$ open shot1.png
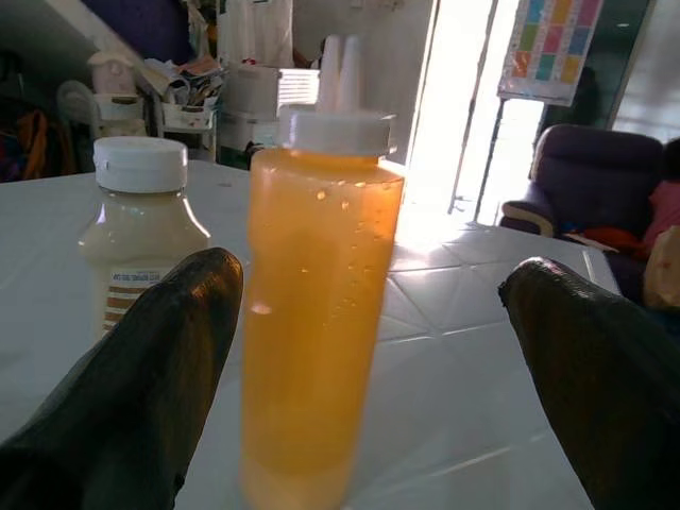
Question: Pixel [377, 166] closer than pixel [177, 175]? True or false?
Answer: true

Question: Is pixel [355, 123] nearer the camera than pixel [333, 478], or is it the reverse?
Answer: pixel [355, 123]

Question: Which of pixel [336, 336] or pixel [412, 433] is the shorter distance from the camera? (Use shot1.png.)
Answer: pixel [336, 336]

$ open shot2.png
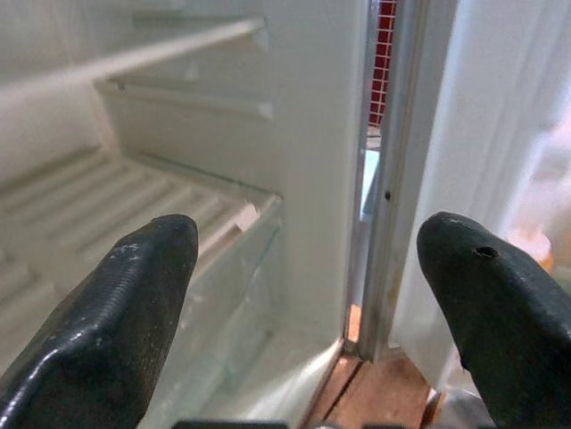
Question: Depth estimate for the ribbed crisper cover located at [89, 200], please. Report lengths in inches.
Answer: 14.3 inches

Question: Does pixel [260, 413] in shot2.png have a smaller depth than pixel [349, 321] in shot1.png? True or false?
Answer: false

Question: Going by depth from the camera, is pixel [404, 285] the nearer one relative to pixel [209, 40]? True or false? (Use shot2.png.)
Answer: false

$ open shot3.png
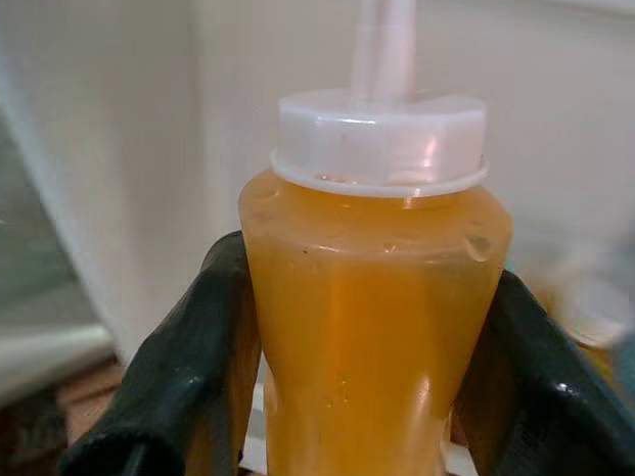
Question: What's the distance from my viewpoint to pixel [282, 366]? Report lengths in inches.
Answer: 2.8 inches

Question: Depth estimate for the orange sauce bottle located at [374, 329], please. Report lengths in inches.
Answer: 2.5 inches

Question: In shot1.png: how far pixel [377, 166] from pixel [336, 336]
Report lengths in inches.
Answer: 2.4 inches

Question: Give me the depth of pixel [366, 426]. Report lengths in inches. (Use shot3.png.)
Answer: 2.8 inches

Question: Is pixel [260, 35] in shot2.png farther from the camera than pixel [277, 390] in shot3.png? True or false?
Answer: true

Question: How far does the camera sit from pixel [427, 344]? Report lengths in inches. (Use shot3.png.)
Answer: 2.5 inches

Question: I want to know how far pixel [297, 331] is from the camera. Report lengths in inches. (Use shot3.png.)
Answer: 2.6 inches

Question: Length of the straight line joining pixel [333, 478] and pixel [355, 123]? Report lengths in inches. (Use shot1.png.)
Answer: 5.6 inches

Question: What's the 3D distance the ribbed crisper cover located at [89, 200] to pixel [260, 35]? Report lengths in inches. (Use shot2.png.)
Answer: 9.0 inches

